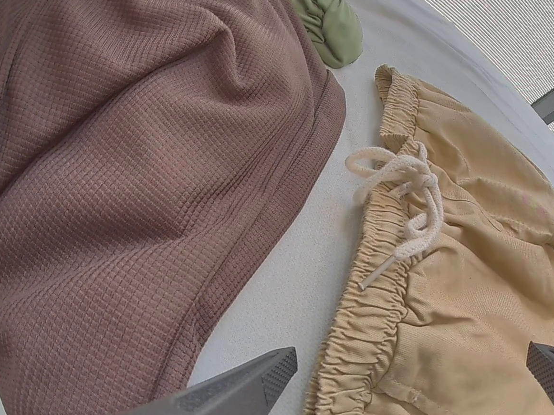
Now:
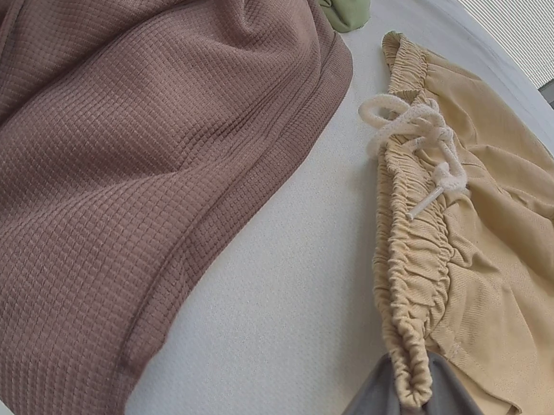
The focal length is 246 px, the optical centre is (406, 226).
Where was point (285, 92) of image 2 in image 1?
[280, 143]
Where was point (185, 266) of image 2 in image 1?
[196, 326]
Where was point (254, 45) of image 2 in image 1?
[248, 99]
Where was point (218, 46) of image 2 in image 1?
[212, 106]
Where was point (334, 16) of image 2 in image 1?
[327, 52]
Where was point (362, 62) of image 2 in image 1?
[355, 98]
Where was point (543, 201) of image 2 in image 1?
[535, 229]
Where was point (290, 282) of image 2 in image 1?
[292, 331]
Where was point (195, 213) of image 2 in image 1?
[202, 279]
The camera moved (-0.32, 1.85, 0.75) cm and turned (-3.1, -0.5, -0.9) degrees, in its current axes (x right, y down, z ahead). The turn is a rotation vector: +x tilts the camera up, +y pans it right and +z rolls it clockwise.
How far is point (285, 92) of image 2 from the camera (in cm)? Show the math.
Same point in image 1: (280, 143)
Lens distortion: too large to triangulate
Depth ≈ 11.7 cm
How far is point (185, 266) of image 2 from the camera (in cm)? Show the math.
Same point in image 1: (196, 326)
Lens distortion: too large to triangulate
Depth ≈ 6.4 cm
